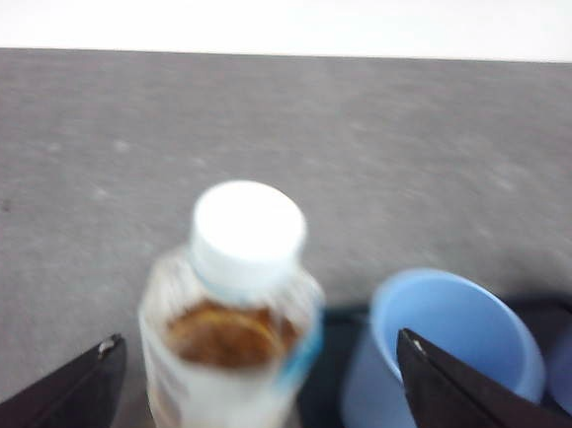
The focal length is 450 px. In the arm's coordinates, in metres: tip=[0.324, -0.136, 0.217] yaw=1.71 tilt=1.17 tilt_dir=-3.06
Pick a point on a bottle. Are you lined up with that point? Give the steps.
Bottle: at (237, 326)
Going straight down, the gripper lands at: (259, 381)
Error right in the image ≈ -0.008 m
Error up in the image ≈ 0.010 m
Image right, in the arm's axes = (cos(yaw), sin(yaw)) = (cos(1.71), sin(1.71)) = (-0.139, 0.990)
Image up, in the arm's axes = (-sin(yaw), cos(yaw)) = (-0.990, -0.139)
Move = error right × image right + error up × image up = -0.008 × (-0.139, 0.990) + 0.010 × (-0.990, -0.139) = (-0.009, -0.009) m
New position = tip + move = (0.324, -0.136) + (-0.009, -0.009) = (0.315, -0.145) m
Length of the move = √((-0.009)² + (-0.009)²) = 0.013 m
Lined up (within 0.02 m)? 0.013 < 0.02, so yes
